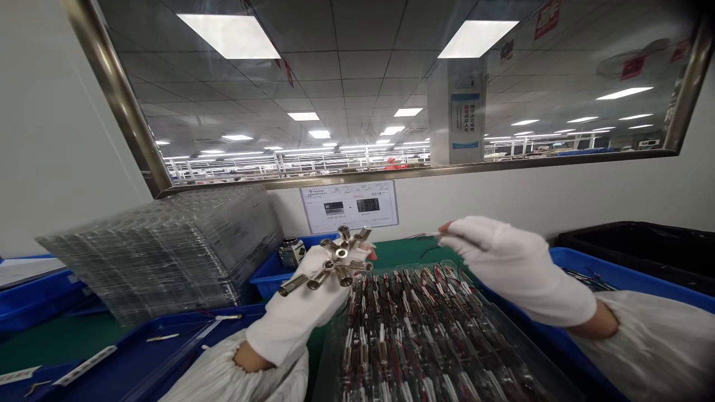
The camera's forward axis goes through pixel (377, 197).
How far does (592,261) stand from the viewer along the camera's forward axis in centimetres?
36.5

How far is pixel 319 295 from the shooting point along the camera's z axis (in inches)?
5.16

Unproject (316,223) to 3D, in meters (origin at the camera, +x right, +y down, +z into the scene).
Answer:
(-0.210, 0.120, 0.611)

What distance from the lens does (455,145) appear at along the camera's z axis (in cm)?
254.8

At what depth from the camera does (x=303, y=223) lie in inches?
23.86

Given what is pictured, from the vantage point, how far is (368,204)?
2.019ft

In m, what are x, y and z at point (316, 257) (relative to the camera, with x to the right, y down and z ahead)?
(-0.055, 0.070, 0.157)

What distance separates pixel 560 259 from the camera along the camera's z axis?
409 millimetres

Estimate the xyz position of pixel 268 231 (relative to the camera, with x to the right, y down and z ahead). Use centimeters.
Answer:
(-30.3, 12.4, 49.0)

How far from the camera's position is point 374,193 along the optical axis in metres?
0.604

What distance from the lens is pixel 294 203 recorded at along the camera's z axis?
1.911 ft

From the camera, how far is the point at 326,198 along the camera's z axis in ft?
1.937
